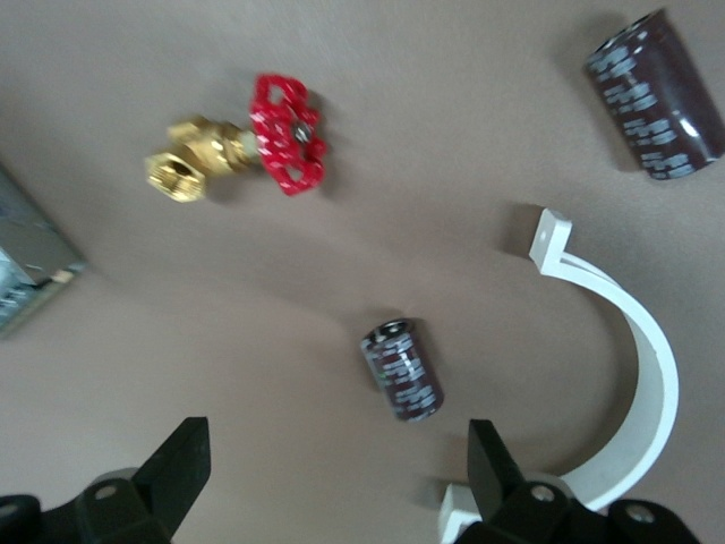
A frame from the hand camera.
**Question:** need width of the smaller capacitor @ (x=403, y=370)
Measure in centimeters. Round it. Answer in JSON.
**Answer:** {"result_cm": 3}

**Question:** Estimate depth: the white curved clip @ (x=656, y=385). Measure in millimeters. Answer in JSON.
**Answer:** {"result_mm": 217}

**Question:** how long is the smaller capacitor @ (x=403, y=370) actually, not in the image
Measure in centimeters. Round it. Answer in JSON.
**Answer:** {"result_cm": 5}

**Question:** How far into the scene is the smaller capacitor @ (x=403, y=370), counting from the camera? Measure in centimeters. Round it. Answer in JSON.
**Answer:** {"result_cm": 22}

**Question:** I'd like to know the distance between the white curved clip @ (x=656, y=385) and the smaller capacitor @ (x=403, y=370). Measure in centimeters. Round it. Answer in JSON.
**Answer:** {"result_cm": 13}

